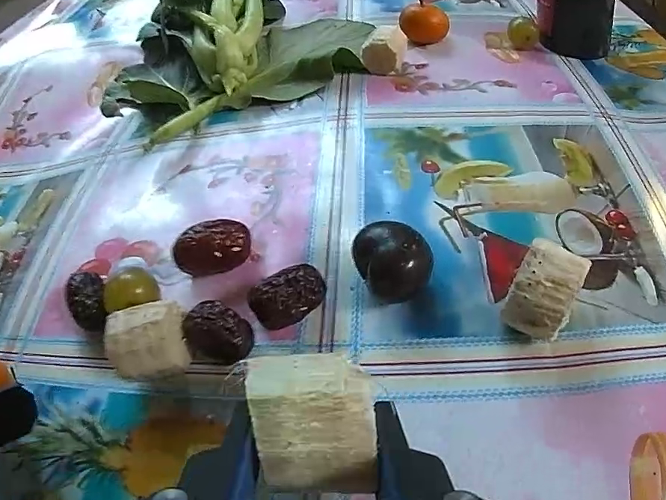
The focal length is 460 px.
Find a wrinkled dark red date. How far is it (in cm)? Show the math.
Location: (281, 299)
Edges: (256, 316), (320, 274)
Size in the image = √((320 - 256)² + (316 - 274)²) = 77 px
Real size ≈ 2.4 cm
Distance = focal length × real size / size in the image = 460 × 2.4 / 77 = 14.3 cm
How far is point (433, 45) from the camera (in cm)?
25.6
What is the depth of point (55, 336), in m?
0.172
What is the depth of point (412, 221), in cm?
17.1
